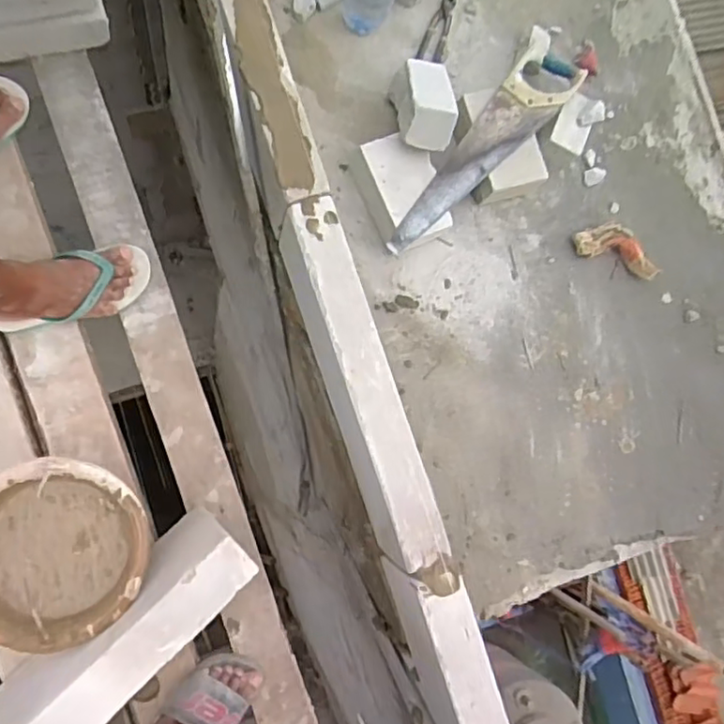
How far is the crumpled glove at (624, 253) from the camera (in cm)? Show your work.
Opposite edges: (571, 237), (659, 270)
Physical size ≈ 18.7 cm
Apparent size = √((659 − 571)² + (270 − 237)²) = 94 px
Focal length ≈ 620 px
Distance from the camera = focal length × physical size / apparent size = 620 × 18.7 / 94 = 123.3 cm
